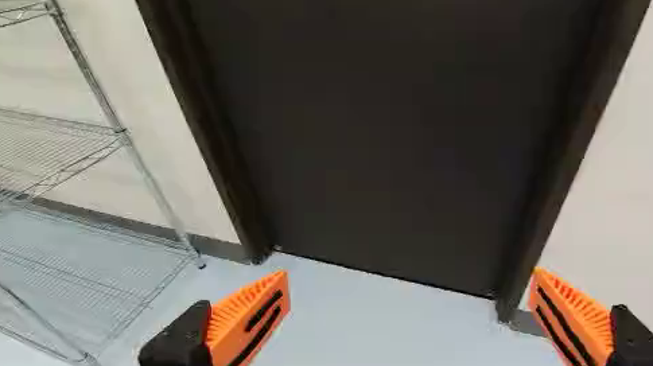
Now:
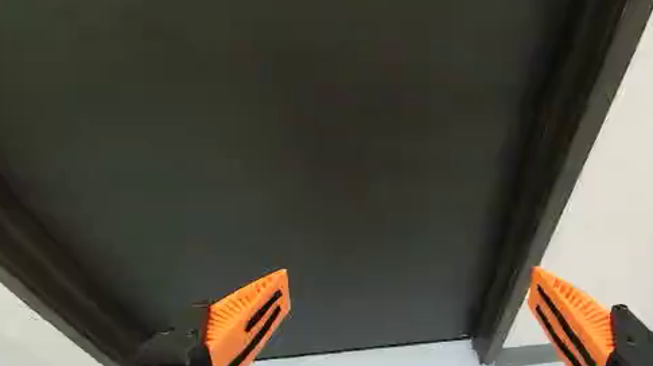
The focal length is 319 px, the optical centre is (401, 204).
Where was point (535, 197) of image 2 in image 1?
[555, 157]
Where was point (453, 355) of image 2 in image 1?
[474, 309]
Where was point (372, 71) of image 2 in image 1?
[440, 35]
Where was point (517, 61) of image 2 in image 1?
[553, 39]
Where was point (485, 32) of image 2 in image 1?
[528, 13]
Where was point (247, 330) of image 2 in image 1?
on the gripper
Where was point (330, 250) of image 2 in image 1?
[390, 175]
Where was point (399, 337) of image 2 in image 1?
[431, 277]
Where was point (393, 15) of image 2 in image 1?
out of view
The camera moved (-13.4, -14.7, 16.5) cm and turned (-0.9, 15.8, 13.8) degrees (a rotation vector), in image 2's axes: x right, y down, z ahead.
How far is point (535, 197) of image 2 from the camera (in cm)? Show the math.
Match in image 1: (555, 157)
Lens distortion: small
Corrected for the turn = (555, 157) rotated by (0.9, -15.8, -13.8) degrees = (444, 133)
Disparity in x = 444 − 535 = -91 px
Pixels from centre = 444 − 401 = 43 px
Depth = (focal length × move right − pixels from centre × move ahead) ÷ disparity = (319 × (-13.4) − 43 × 16.5) ÷ (-91) = (-4274.6 − 709.5) ÷ (-91) = -4984.1 ÷ (-91) = 54.8 cm
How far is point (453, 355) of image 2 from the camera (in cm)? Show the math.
Match in image 1: (474, 309)
Lens distortion: small
Corrected for the turn = (474, 309) rotated by (0.9, -15.8, -13.8) degrees = (407, 291)
Disparity in y = 291 − 355 = -64 px
Pixels from centre = 291 − 204 = 87 px
Depth = (focal length × move down − pixels from centre × move ahead) ÷ disparity = (319 × (-14.7) − 87 × 16.5) ÷ (-64) = (-4689.3 − 1435.5) ÷ (-64) = -6124.8 ÷ (-64) = 95.7 cm
